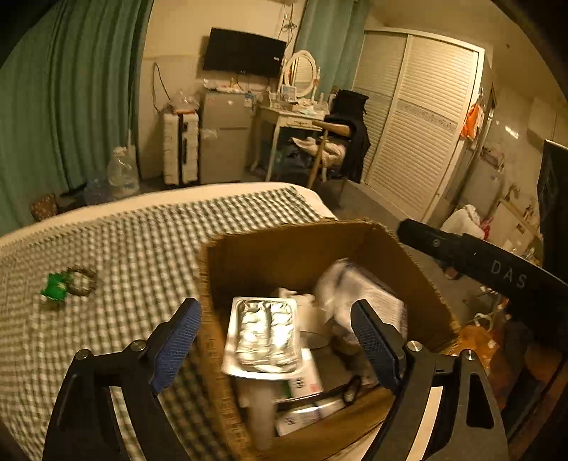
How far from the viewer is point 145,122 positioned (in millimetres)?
1447

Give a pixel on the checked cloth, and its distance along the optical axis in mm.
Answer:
[135, 241], 378 mm

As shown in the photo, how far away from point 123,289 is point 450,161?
86.51 inches

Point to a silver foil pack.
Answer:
(265, 337)

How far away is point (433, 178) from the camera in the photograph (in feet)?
5.047

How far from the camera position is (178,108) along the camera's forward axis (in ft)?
4.163

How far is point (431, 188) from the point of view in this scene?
1.579m

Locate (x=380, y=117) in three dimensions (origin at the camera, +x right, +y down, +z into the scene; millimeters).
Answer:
(1113, -1331, 1849)

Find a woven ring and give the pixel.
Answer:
(67, 282)

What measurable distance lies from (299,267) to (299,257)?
0.019 m

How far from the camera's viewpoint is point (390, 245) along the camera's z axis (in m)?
0.280

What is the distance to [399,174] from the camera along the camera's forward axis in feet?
6.109

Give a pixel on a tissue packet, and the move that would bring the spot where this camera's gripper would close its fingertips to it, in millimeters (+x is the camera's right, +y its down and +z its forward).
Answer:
(359, 287), offset (90, 13, 88)

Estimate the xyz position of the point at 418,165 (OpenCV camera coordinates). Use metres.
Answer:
(1.342, -0.733, 1.647)

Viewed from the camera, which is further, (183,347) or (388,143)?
(388,143)

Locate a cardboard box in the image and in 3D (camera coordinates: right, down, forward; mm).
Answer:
(295, 245), at (24, 3, 272)

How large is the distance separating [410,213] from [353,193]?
660 millimetres

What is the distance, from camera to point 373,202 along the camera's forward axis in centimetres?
216.3

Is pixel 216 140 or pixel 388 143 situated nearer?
pixel 216 140

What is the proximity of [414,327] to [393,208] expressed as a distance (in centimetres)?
209.9

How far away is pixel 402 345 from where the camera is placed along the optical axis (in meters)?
0.070

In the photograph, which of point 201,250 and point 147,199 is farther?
point 147,199
